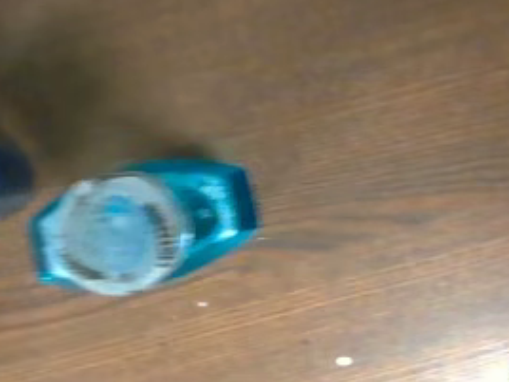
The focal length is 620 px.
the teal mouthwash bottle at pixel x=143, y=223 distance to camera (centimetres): 15.1
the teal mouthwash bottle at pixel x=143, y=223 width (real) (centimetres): 3.0
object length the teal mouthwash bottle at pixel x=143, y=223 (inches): 2.8
